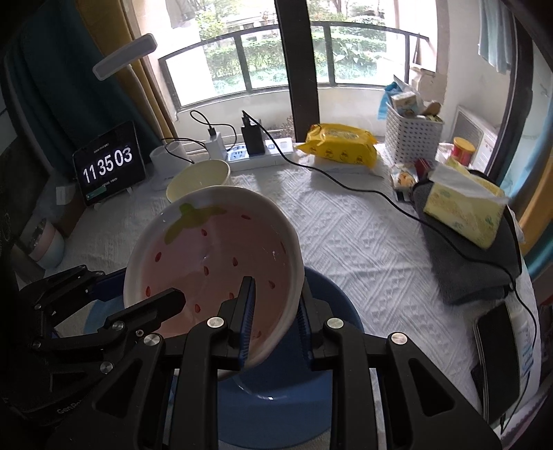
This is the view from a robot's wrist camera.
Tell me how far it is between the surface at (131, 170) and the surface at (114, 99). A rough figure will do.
20 centimeters
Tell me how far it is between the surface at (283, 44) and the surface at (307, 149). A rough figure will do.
29 centimeters
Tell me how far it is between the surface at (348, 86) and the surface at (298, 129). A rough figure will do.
155 centimeters
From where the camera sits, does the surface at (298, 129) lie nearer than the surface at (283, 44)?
no
